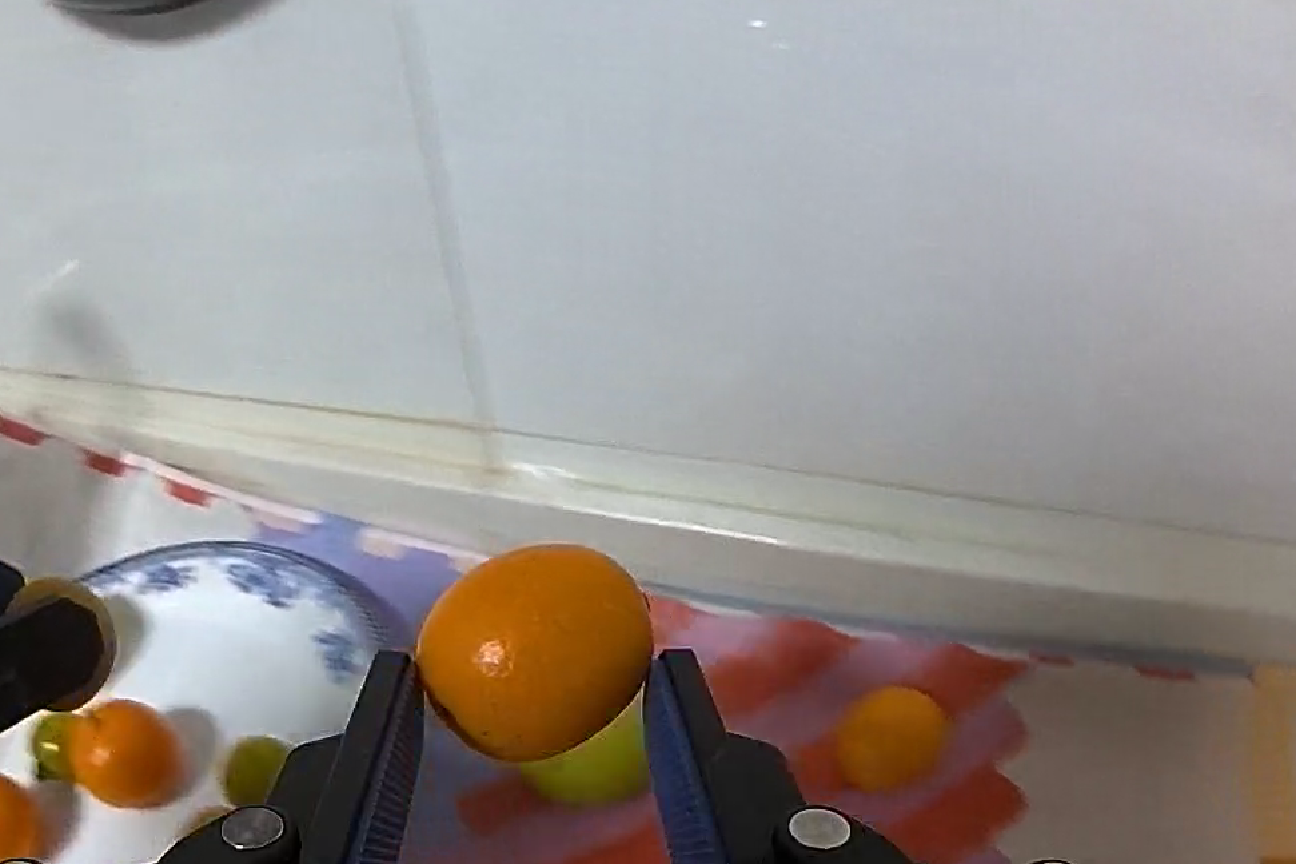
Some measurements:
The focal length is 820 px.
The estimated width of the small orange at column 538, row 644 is 3 cm.
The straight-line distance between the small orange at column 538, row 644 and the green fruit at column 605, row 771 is 14 cm.
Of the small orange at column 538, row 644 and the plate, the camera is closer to the small orange.
